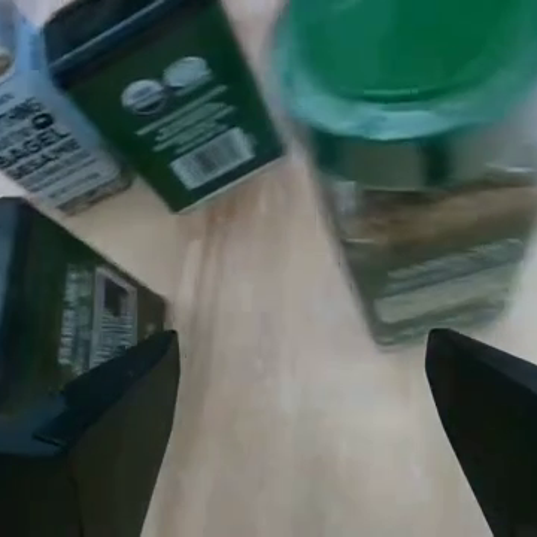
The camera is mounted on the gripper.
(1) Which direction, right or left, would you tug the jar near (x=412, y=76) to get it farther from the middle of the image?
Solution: right
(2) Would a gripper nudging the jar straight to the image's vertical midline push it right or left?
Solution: left
